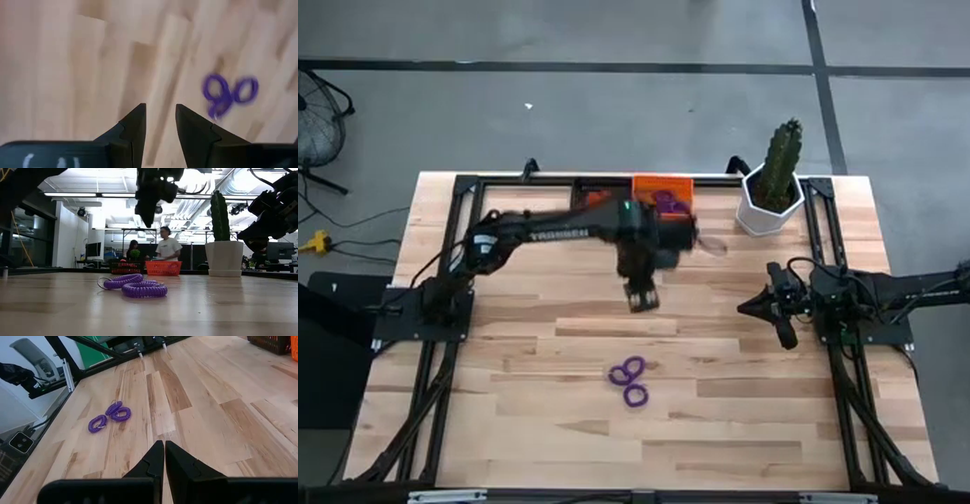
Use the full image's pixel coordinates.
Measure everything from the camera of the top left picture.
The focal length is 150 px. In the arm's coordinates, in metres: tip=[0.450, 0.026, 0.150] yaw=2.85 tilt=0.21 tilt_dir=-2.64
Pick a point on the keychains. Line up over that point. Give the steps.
Keychains: at (228, 93)
Spot straight below the gripper: (144, 80)
Error right in the picture ≈ 0.150 m
Error up in the picture ≈ -0.028 m
Picture right, in the arm's axes = (cos(yaw), sin(yaw)) = (cos(2.85), sin(2.85)) = (-0.958, 0.287)
Picture up, in the arm's axes = (-sin(yaw), cos(yaw)) = (-0.287, -0.958)
Move = error right × picture right + error up × picture up = 0.150 × (-0.958, 0.287) + (-0.028) × (-0.287, -0.958) = (-0.136, 0.070) m
Goal = tip + move = (0.450, 0.026) + (-0.136, 0.070) = (0.314, 0.096) m
Distance to move = √((-0.136)² + 0.070²) = 0.153 m
Lined up to begin with (within 0.02 m)? 0.153 ≥ 0.02, so no
